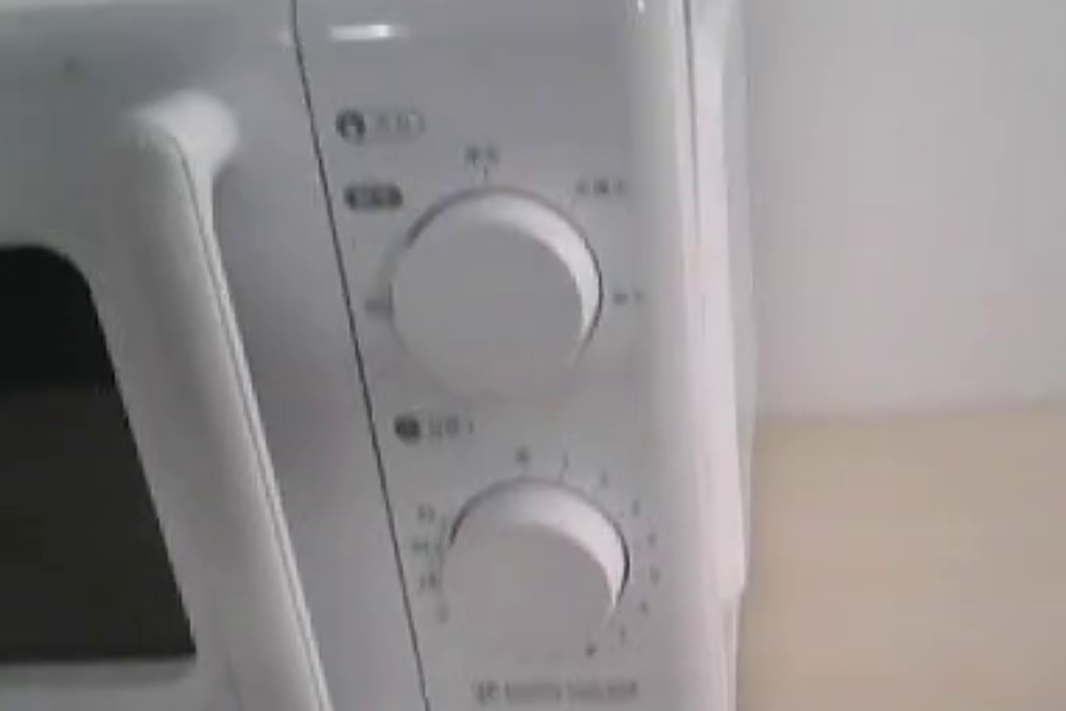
Input: Should the operator aim the camera further right or left to push the white bar handle out of the frame sooner?
Output: Right
Input: When adding a border on one side to centre the white bar handle, which side gets the border, left or right?
Output: Left
